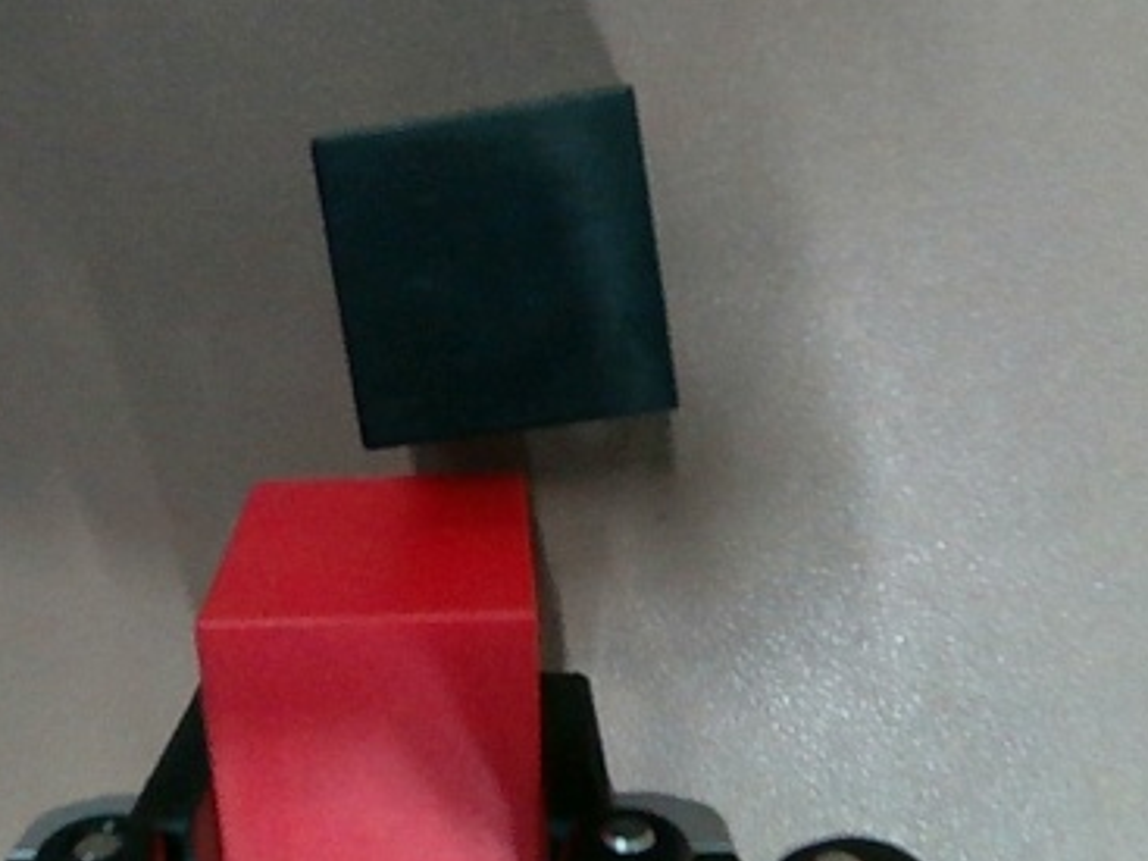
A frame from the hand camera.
The physical width of the black cube seen at column 495, row 261 comes out to 3.6 cm.
From the black cube seen at column 495, row 261 to the red cube seen at column 376, row 731 it is 5.3 cm.
The red cube seen at column 376, row 731 lies at roughly 13.0 cm from the camera.
